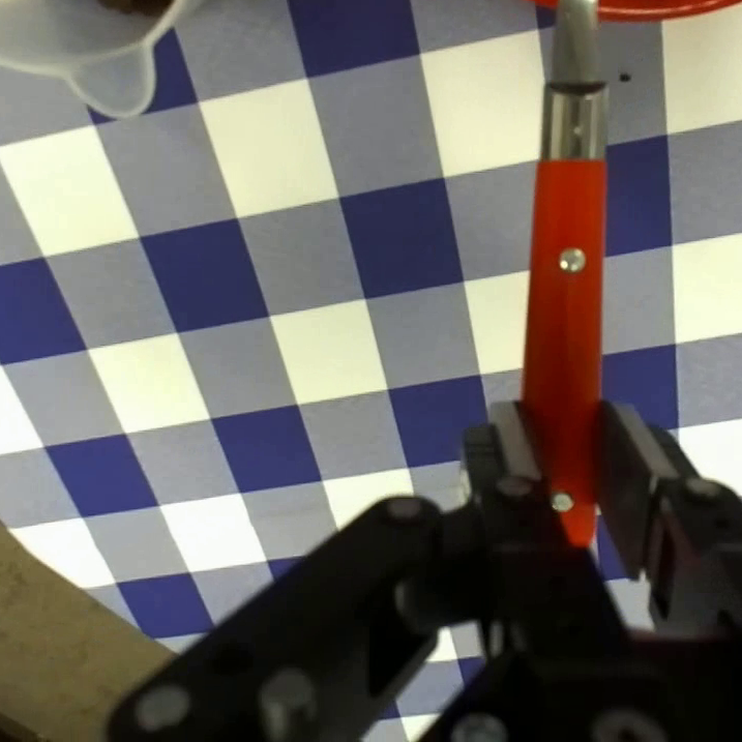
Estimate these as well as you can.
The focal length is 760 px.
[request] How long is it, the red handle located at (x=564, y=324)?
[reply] approximately 2.7 inches
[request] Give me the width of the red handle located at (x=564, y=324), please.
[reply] approximately 0.6 inches
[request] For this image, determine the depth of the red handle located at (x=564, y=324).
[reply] approximately 6.1 inches
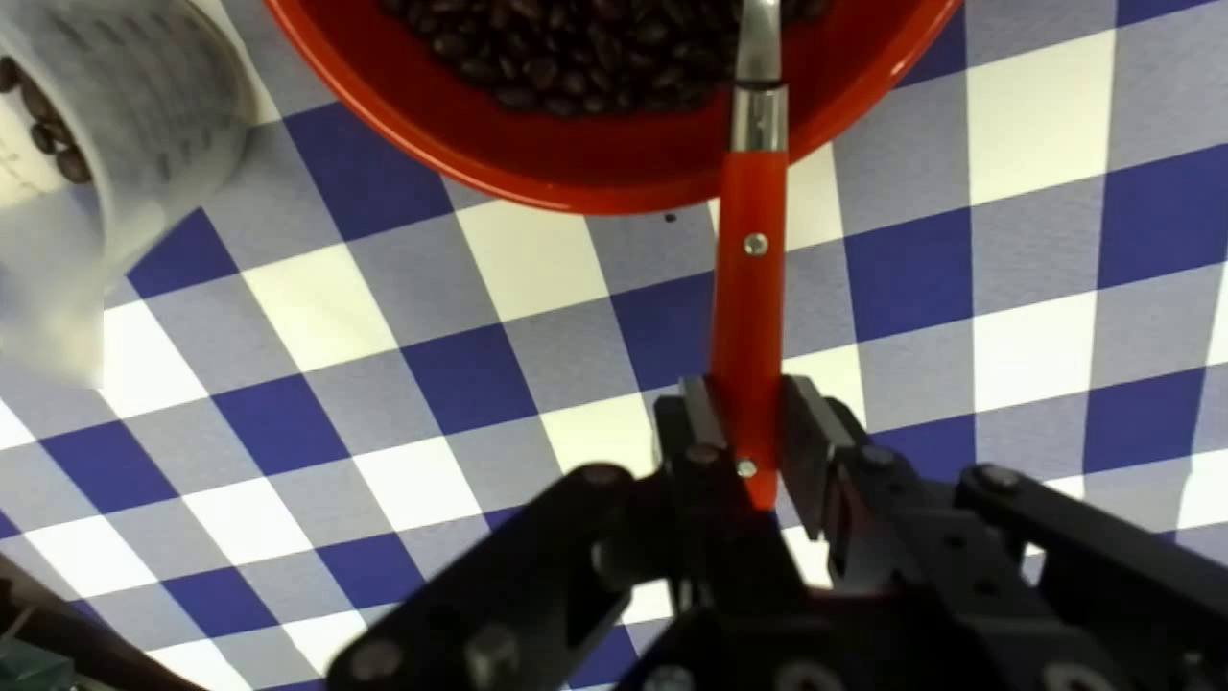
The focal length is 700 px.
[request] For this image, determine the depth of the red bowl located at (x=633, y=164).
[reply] approximately 7.1 inches
